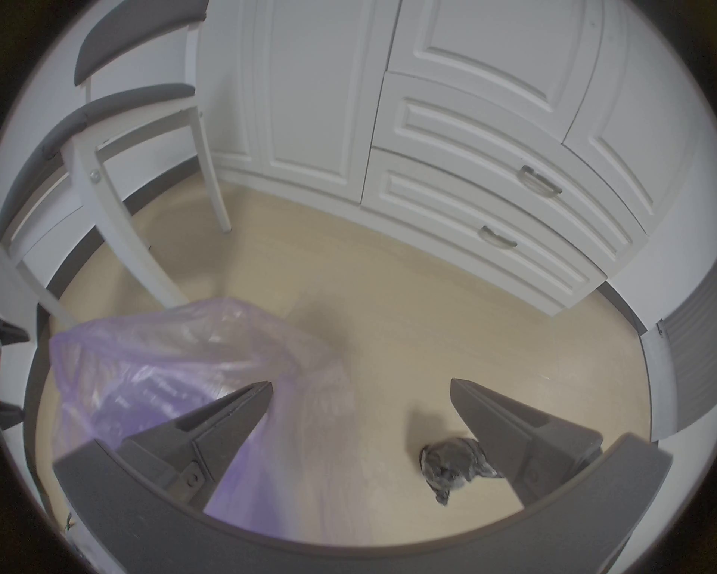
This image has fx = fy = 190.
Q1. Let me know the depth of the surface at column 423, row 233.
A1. 56.0cm

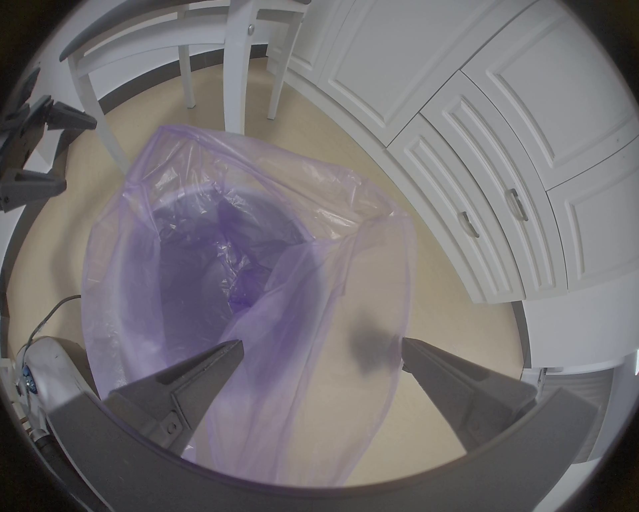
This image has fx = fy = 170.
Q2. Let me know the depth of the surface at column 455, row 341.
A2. 55.2cm

